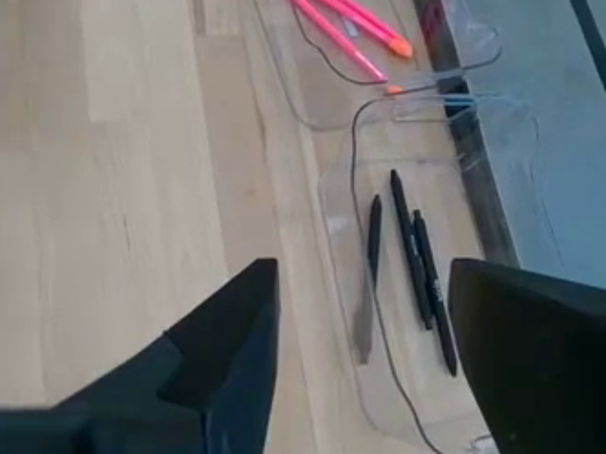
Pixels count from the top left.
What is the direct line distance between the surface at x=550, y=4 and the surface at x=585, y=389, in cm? 243.2 cm
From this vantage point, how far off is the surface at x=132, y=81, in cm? 49.6 cm
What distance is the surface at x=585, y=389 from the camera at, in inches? 2.6 in
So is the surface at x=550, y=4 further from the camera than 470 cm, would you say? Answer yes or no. no
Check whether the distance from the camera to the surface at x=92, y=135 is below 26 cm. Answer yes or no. no
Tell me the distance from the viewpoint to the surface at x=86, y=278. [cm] 44.3 cm
